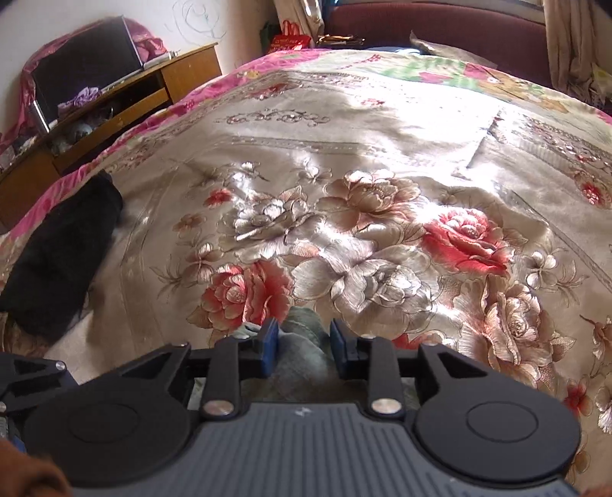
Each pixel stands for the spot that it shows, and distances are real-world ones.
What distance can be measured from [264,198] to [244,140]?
0.16 metres

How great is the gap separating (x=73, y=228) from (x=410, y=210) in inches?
16.76

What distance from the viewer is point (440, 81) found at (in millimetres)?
556

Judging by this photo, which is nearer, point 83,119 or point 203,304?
point 203,304

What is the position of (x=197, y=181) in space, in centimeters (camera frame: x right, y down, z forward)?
(-14.0, -10.3, 35.9)

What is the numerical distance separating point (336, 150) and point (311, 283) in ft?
0.71

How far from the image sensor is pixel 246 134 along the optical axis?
16.87 inches

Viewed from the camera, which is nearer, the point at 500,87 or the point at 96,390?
the point at 96,390

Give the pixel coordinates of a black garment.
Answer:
(61,252)

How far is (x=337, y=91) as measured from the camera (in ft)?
1.73

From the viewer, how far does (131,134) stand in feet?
2.25

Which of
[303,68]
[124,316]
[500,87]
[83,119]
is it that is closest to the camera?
[124,316]

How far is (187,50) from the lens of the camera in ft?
4.82

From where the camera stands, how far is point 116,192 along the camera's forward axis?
35.3 centimetres

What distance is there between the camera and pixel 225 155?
387 millimetres

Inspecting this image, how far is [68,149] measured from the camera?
837mm

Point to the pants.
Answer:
[306,340]

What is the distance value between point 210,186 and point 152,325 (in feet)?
0.62

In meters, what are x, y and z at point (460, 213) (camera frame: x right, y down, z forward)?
(0.162, -0.044, 0.257)
